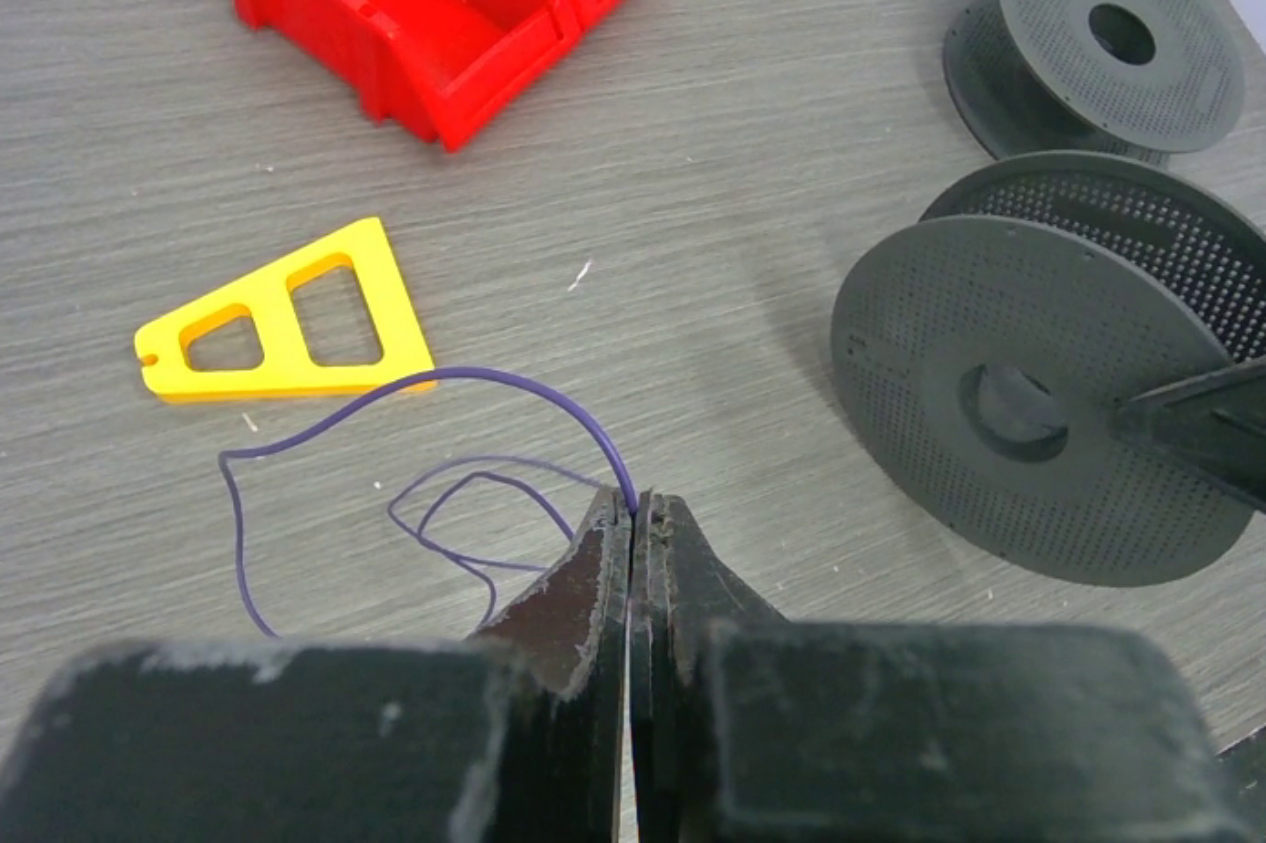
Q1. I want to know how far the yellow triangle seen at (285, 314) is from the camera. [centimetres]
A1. The depth is 38.2 cm.

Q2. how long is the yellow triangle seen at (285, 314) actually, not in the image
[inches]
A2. Roughly 4.9 in.

